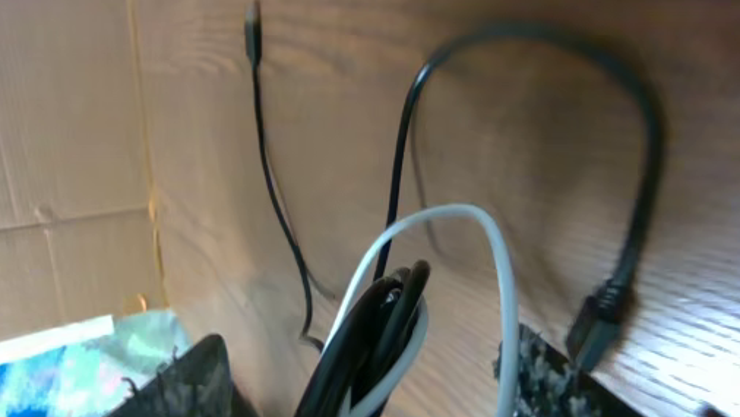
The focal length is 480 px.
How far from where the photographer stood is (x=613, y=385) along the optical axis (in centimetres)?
16.7

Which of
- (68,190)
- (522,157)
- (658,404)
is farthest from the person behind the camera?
(68,190)

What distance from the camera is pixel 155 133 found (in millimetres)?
777

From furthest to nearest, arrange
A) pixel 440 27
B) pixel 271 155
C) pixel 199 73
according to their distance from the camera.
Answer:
pixel 199 73 > pixel 271 155 > pixel 440 27

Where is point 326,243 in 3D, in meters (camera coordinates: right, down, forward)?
(-0.030, 0.024, 0.328)

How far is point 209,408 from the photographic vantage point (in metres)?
0.080

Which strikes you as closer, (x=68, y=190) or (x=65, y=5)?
(x=65, y=5)

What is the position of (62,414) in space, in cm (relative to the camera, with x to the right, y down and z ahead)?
(-59.7, 40.0, 89.5)

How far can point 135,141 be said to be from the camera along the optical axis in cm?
84.7

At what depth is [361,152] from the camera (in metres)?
0.274

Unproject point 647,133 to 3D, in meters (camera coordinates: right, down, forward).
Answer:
(0.083, -0.023, 0.145)

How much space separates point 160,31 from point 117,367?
0.676 metres

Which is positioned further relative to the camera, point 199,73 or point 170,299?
point 170,299

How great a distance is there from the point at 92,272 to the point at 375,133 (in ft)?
2.651

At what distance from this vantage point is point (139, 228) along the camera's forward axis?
890 millimetres

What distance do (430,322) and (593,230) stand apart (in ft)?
0.348

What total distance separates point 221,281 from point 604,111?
50.8 cm

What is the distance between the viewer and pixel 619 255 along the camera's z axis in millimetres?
158

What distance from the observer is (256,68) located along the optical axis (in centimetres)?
37.9

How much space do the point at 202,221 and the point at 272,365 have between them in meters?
0.230

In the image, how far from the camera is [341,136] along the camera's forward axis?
290 mm

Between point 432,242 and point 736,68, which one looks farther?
point 432,242

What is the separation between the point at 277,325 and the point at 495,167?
0.996 feet
